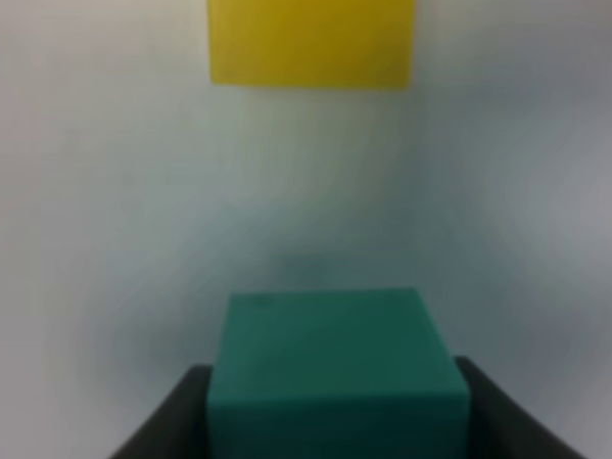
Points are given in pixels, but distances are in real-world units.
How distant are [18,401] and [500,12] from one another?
17.1cm

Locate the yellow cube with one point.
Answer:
(313, 35)

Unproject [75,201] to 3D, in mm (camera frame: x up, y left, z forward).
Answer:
(7, 61, 165)

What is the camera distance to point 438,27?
16.0 centimetres

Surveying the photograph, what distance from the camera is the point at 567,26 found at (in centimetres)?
16.3

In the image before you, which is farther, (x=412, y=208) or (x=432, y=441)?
(x=412, y=208)

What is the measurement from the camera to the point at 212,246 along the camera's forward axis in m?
0.17

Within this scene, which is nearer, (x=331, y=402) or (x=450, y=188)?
(x=331, y=402)

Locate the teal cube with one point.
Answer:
(333, 368)

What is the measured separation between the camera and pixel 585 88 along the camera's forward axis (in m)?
0.17

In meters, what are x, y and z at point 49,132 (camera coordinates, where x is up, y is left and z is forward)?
(0.024, 0.065, 0.158)

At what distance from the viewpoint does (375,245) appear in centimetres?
17.8

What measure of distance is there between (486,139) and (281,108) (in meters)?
0.06

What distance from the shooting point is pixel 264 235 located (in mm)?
174

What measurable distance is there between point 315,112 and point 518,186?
0.06 metres

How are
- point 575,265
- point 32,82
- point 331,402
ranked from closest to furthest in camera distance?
point 331,402
point 32,82
point 575,265

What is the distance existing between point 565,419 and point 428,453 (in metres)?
0.02

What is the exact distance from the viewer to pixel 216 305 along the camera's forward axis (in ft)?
0.59

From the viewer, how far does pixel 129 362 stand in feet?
0.59
